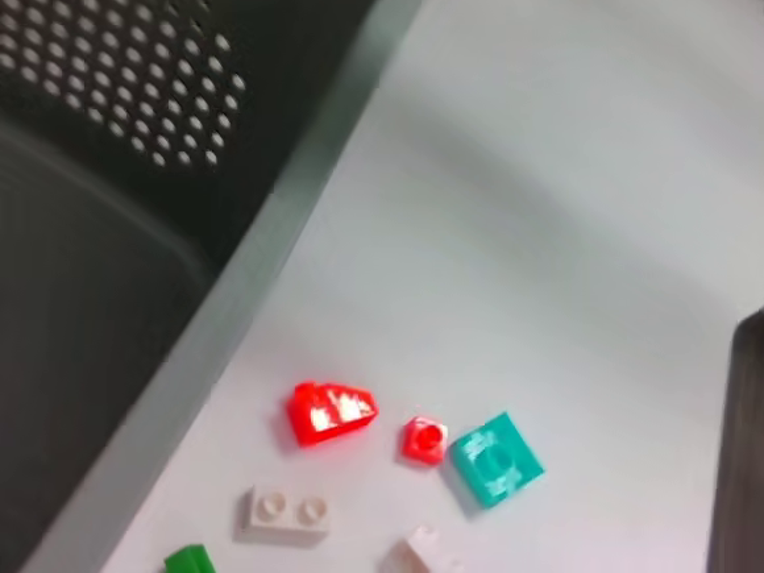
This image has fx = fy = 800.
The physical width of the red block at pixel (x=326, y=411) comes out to 2.1 cm.
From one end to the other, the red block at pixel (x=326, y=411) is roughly 3.4 cm.
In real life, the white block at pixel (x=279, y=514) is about 3.2 cm long.
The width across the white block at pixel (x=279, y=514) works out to 1.9 cm.
